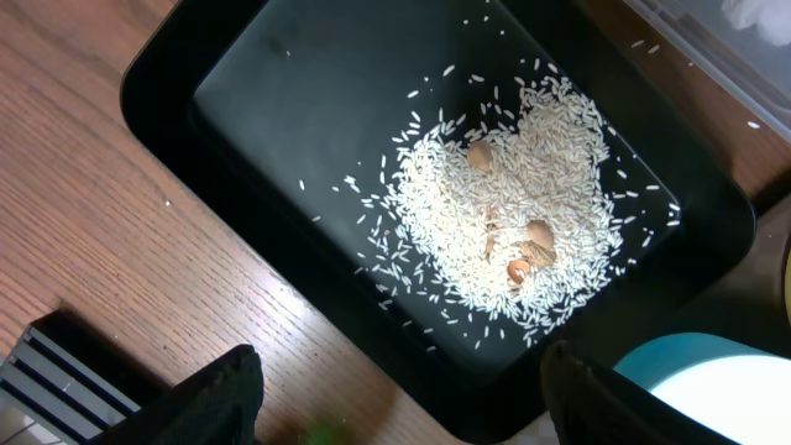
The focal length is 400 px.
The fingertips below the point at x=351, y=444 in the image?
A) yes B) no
B)

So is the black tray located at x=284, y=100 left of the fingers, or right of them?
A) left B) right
A)

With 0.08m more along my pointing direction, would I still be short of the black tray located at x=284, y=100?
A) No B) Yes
B)

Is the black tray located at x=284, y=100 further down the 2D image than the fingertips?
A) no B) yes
A)

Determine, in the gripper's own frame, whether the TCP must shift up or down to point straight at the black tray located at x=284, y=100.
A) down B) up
B)

